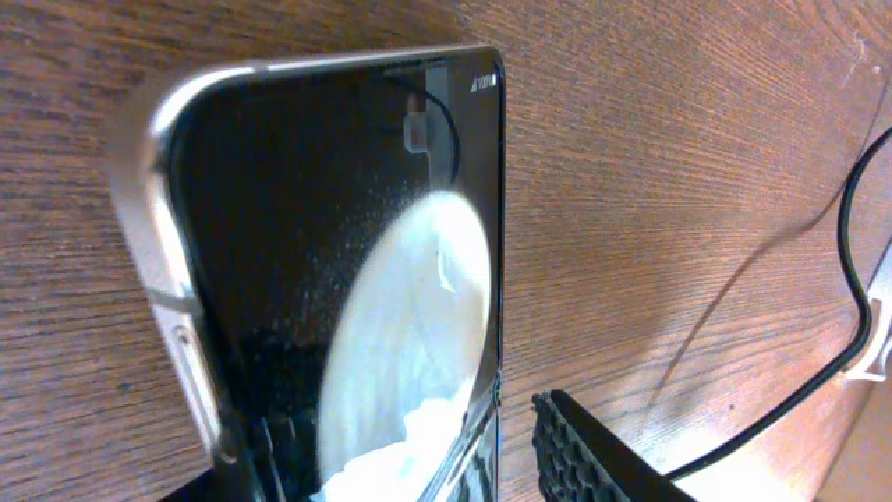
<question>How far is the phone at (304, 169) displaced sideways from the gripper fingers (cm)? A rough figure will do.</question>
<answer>2 left</answer>
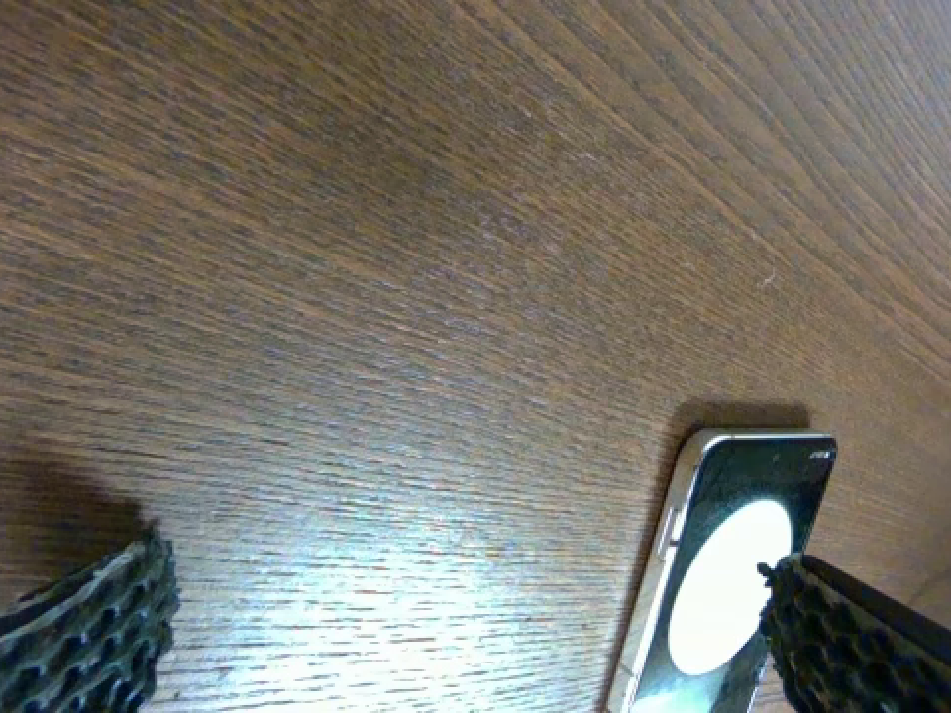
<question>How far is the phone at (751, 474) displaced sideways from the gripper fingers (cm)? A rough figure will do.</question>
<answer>7 right</answer>
